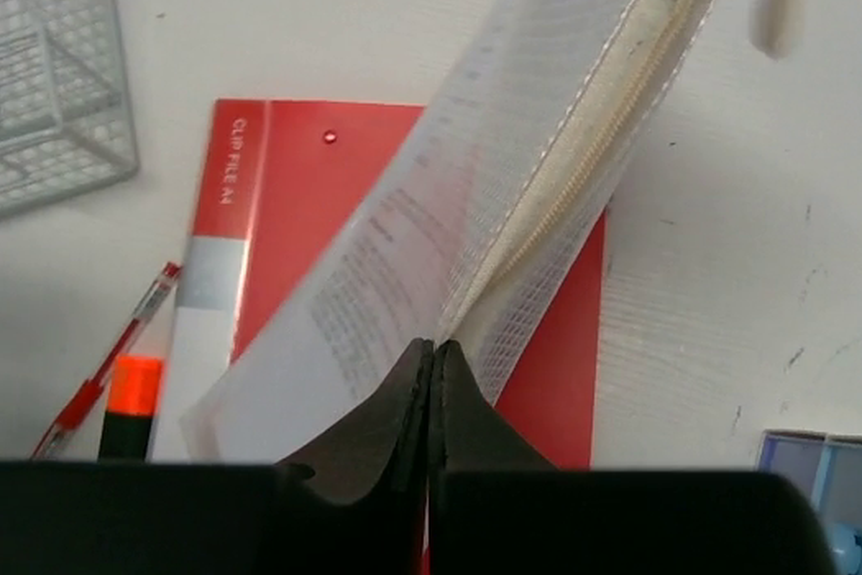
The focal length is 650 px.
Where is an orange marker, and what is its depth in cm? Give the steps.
Position in the image: (137, 373)
Opposite edges: (108, 405), (155, 413)
Span in pixels = sqrt((155 - 108)^2 + (413 - 405)^2) = 48 px
Actual span: about 2.7 cm
Depth = focal length * actual span / span in pixels = 650 * 2.7 / 48 = 36.6 cm
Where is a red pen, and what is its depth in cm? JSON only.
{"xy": [71, 418], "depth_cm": 37.6}
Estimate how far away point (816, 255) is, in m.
0.341
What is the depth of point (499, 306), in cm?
16.8
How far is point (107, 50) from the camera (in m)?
0.423
